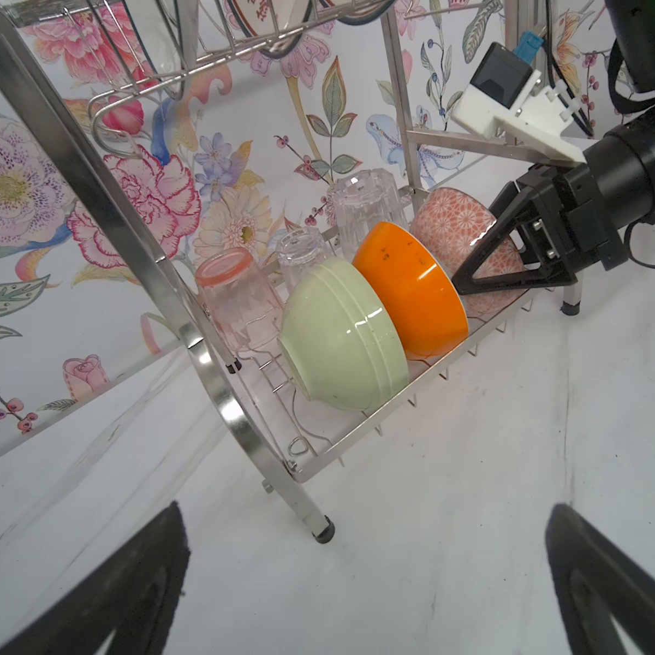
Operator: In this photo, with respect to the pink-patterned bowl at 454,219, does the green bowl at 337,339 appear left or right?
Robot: Left.
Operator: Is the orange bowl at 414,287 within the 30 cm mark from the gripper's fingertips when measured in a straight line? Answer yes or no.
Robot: Yes.
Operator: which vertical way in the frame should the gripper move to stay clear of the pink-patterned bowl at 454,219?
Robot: Down.
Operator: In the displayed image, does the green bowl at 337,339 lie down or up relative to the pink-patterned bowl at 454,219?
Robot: Down.
